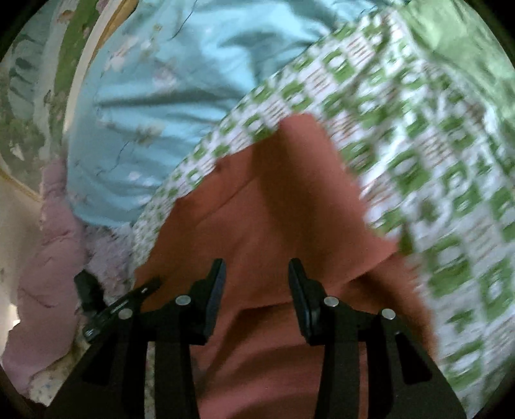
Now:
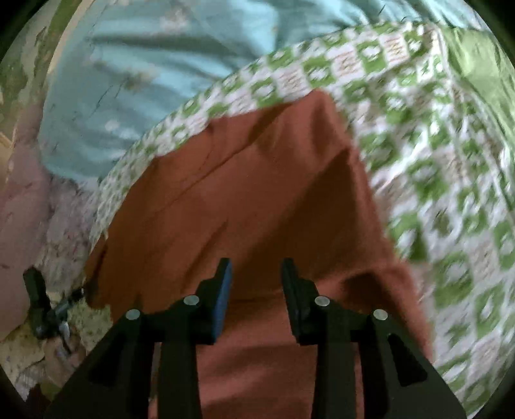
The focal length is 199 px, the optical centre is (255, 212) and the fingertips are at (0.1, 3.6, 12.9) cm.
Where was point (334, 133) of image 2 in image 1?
[319, 151]
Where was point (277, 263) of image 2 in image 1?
[285, 267]
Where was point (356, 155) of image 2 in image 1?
[338, 167]
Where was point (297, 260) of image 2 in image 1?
[304, 263]
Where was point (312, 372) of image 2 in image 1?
[319, 372]
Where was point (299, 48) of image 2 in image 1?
[274, 79]
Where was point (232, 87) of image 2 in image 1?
[228, 128]
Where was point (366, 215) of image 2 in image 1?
[355, 220]
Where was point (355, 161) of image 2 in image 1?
[338, 173]
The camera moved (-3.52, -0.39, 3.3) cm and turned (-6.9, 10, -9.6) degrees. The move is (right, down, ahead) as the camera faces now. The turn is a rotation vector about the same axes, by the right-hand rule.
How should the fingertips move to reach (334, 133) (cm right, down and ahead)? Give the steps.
Match in image 1: (319, 151)
Lens distortion: too large to triangulate
Depth ≈ 17.5 cm
Right of the camera ≈ 7.9 cm
Down from the camera ≈ -7.8 cm
Offset = (right, down, depth) - fingertips = (7.9, -7.8, 17.5) - (0.1, 3.6, 12.9) = (7.8, -11.4, 4.6) cm
Between the fingers? no
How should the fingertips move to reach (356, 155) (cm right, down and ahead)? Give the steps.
Match in image 1: (338, 167)
Lens distortion: too large to triangulate
Depth ≈ 16.4 cm
Right of the camera ≈ 9.5 cm
Down from the camera ≈ -5.4 cm
Offset = (right, down, depth) - fingertips = (9.5, -5.4, 16.4) - (0.1, 3.6, 12.9) = (9.4, -9.0, 3.5) cm
Between the fingers? no
